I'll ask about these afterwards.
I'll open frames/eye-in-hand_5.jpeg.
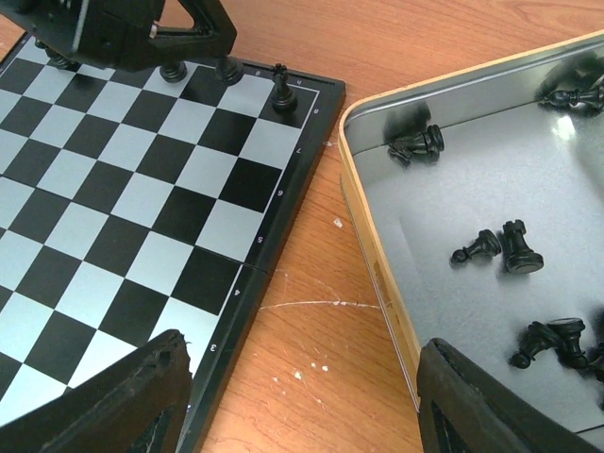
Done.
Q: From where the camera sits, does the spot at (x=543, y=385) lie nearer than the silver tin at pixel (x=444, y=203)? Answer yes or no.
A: Yes
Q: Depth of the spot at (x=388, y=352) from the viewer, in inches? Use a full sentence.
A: Looking through the camera, the spot at (x=388, y=352) is about 7.9 in away.
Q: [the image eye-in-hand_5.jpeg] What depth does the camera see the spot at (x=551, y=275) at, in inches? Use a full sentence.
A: Relative to the camera, the spot at (x=551, y=275) sits at a depth of 8.1 in.
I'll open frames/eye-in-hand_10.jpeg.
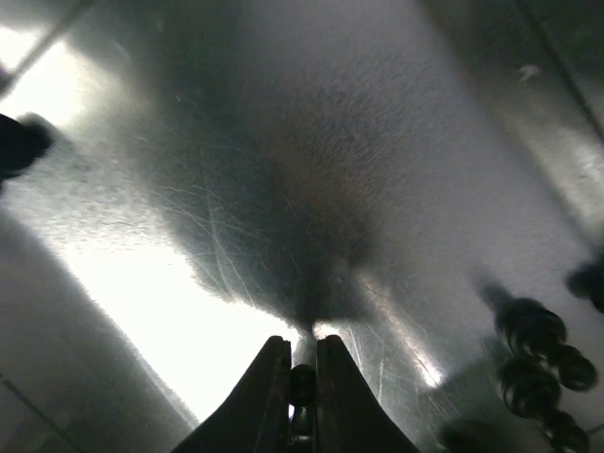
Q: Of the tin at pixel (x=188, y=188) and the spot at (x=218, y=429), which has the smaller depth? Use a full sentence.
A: Out of the tin at pixel (x=188, y=188) and the spot at (x=218, y=429), closest to the camera is the spot at (x=218, y=429).
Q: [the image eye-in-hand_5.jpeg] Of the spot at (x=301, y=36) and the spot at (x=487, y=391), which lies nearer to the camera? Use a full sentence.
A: Between the spot at (x=301, y=36) and the spot at (x=487, y=391), the one more in the foreground is the spot at (x=487, y=391).
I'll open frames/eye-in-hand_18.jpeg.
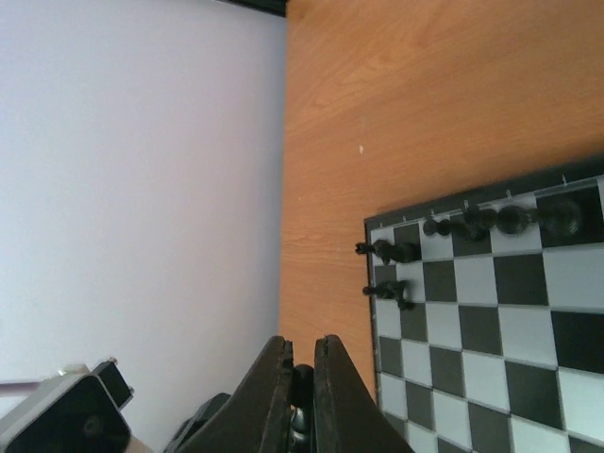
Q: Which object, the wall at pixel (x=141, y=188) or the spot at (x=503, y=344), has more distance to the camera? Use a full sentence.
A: Between the spot at (x=503, y=344) and the wall at pixel (x=141, y=188), the one that lies farther from the camera is the wall at pixel (x=141, y=188).
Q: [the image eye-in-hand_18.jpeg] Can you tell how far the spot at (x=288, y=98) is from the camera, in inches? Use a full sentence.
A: Measured from the camera, the spot at (x=288, y=98) is 23.3 in away.
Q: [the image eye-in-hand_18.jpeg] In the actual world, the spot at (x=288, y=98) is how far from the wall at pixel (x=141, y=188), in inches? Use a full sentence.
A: The spot at (x=288, y=98) and the wall at pixel (x=141, y=188) are 10.6 in apart.
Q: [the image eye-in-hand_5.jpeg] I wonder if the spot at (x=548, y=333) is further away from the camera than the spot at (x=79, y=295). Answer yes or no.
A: No
